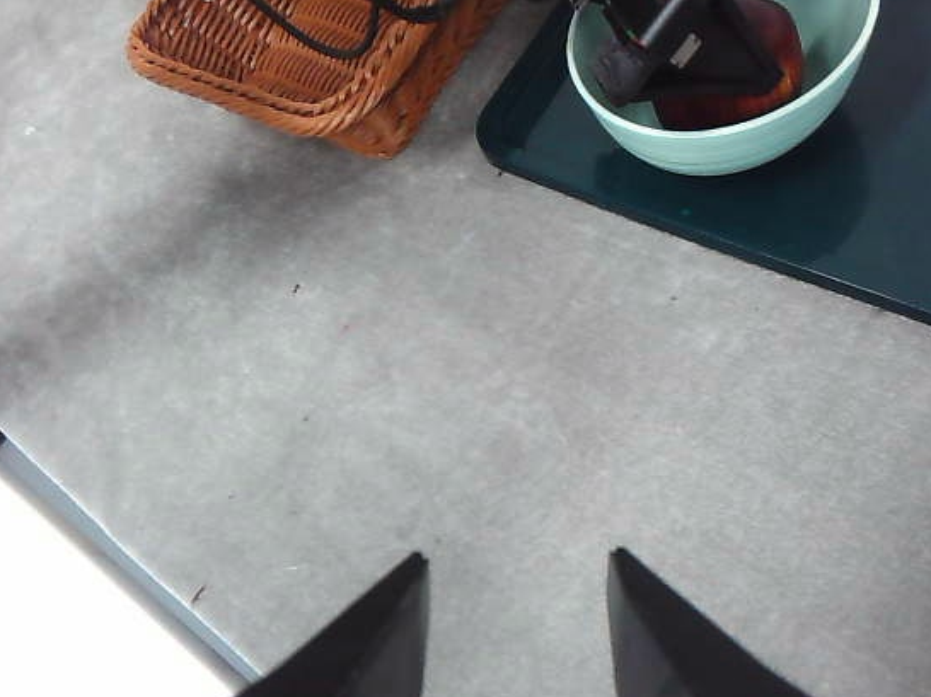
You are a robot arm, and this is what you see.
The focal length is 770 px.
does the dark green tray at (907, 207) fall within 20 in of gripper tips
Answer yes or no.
Yes.
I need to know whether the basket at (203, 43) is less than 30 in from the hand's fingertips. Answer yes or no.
Yes.
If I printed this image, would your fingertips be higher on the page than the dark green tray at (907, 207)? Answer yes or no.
No.
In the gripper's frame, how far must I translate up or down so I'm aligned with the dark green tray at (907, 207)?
Up: 1.2 in.
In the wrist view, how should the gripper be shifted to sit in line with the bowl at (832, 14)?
Right: 5.1 in and up: 4.0 in.
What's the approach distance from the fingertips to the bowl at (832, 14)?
Around 9.7 in.
